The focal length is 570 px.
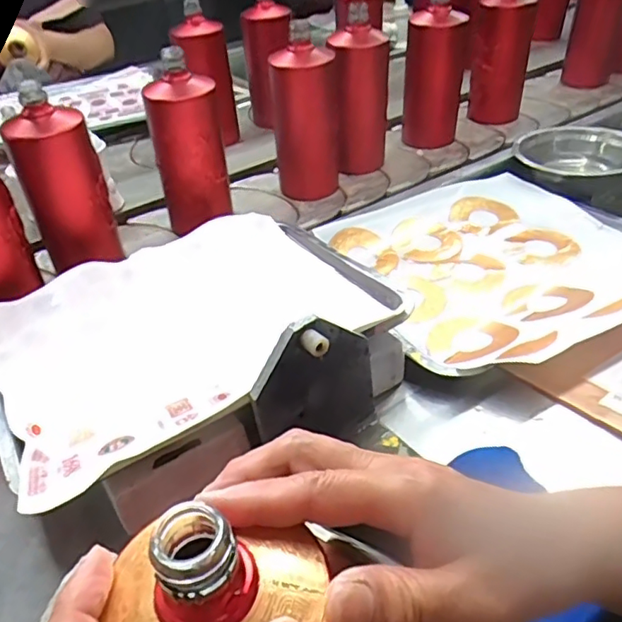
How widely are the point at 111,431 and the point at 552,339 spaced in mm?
371

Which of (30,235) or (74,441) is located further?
(30,235)

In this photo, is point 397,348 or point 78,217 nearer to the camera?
point 397,348

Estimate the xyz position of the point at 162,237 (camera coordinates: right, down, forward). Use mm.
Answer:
(-192, -94, 731)

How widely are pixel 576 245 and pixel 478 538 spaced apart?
526mm

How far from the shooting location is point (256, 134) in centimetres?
104.4

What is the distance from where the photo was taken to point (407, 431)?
492 mm

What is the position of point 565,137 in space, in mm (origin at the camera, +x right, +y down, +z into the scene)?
(368, -251, 833)

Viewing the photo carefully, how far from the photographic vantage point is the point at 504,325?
1.802ft

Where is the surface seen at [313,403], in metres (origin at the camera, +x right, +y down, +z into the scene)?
(0.002, 0.068, 0.419)

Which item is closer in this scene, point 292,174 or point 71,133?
point 71,133

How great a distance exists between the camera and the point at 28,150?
22.52 inches

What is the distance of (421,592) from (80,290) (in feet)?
1.591

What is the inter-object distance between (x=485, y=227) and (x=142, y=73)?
0.832 m

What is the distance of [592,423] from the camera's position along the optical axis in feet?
1.498

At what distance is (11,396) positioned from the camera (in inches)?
17.86

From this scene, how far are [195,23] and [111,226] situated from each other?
418mm

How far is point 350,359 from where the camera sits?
42.6 centimetres

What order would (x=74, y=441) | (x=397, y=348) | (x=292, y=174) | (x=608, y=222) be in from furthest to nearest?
(x=292, y=174) > (x=608, y=222) > (x=397, y=348) > (x=74, y=441)

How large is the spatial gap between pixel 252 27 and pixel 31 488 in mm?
819

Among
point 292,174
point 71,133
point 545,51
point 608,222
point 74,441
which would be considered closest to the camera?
point 74,441

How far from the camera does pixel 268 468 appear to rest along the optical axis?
0.768 feet

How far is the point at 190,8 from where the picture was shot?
0.885 metres
